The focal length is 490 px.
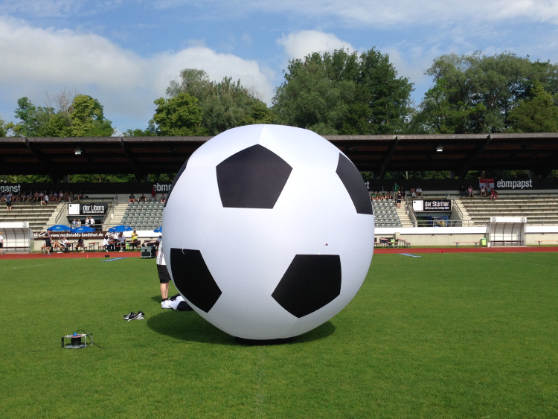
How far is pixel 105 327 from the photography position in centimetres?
768

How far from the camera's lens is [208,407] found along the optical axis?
13.8 ft

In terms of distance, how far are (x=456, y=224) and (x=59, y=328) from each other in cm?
3285

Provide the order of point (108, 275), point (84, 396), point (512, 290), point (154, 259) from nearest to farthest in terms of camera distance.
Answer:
point (84, 396)
point (512, 290)
point (108, 275)
point (154, 259)

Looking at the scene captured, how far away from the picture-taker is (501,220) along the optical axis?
1195 inches

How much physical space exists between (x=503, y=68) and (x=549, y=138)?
32.7 meters

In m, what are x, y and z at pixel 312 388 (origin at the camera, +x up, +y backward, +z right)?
(-1.68, -4.64, 0.31)

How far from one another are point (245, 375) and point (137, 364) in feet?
4.38

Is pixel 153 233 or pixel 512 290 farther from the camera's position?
pixel 153 233

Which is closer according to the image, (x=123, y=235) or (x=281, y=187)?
(x=281, y=187)

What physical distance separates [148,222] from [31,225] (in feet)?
27.9

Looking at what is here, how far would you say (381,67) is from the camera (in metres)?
67.3

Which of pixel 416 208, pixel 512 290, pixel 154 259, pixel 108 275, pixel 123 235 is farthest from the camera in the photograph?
pixel 416 208

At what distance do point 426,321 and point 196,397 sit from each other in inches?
179

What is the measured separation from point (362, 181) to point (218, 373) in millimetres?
3130

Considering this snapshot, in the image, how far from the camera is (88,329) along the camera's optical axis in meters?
7.54

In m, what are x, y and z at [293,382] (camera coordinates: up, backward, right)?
(-1.69, -4.84, 0.14)

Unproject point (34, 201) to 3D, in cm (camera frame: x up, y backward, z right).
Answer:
(66, -3966, -1962)

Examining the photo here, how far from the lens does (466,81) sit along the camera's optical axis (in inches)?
2522

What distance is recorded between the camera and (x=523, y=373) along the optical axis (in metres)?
5.10

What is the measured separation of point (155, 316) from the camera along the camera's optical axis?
28.1 ft

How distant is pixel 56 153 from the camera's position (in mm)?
37562

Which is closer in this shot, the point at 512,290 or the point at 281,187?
the point at 281,187
